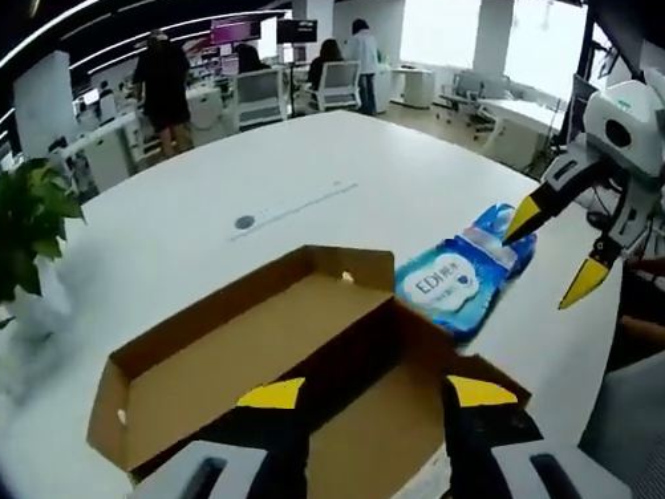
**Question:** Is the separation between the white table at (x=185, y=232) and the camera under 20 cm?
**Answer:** No

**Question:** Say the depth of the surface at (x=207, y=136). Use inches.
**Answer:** ~105.4 in

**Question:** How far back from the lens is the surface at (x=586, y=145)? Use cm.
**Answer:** ~15.5 cm

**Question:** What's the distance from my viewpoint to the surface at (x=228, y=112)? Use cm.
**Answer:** ~255.8 cm

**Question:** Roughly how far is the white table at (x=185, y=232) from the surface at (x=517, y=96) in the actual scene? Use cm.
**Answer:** ~505.8 cm

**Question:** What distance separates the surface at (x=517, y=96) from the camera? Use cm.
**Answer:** ~341.1 cm

